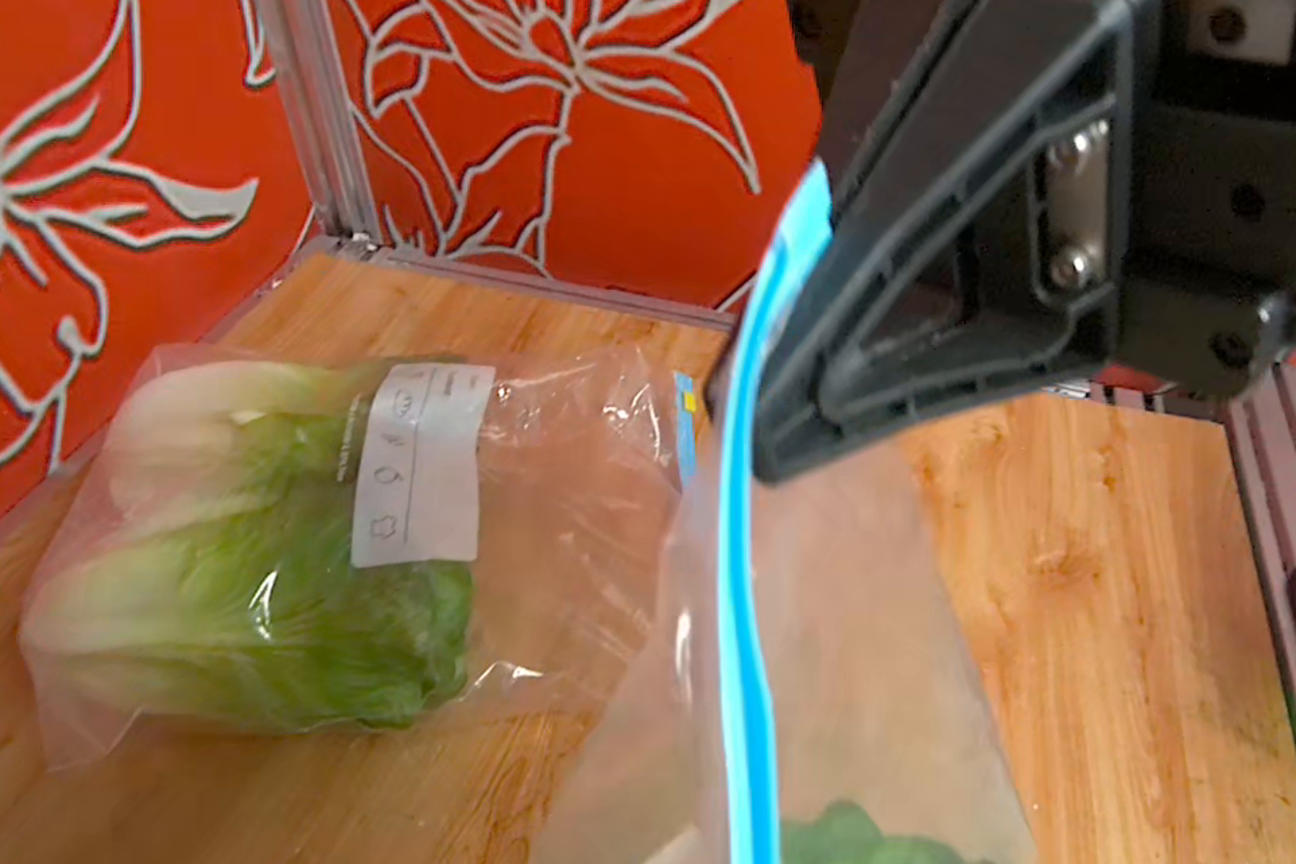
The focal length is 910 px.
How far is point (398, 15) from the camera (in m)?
0.682
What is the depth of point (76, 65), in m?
0.534
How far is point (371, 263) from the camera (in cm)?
74.1
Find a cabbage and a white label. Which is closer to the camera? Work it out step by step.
Cabbage: pixel (213, 613), depth ≈ 38.0 cm
White label: pixel (429, 405), depth ≈ 45.7 cm
Compare the depths: 38.0 < 45.7
Answer: cabbage
